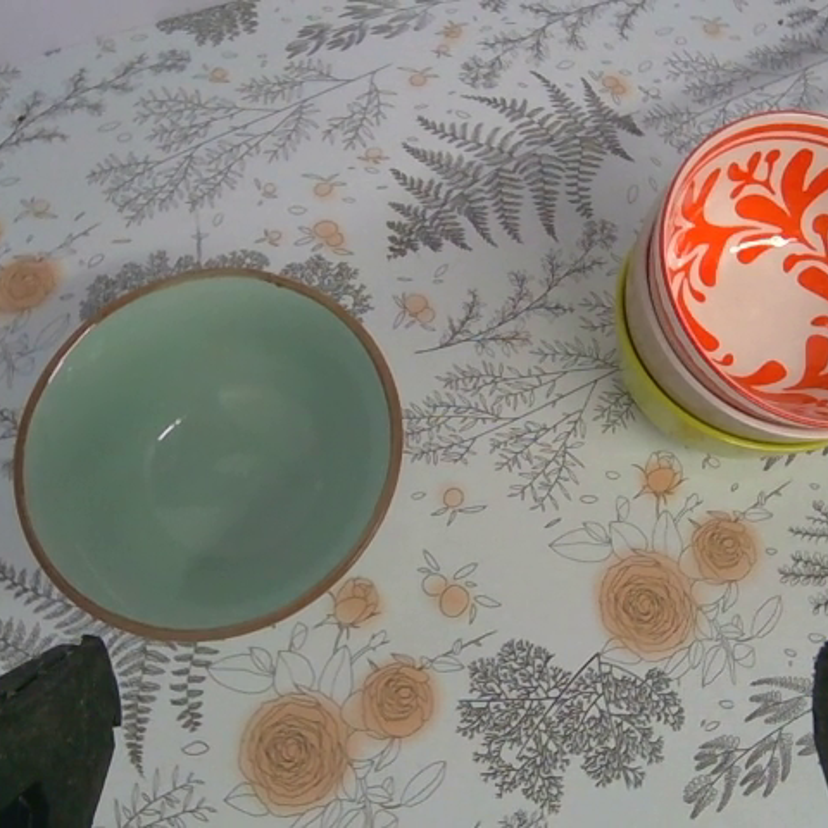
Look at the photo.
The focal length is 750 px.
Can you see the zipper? no
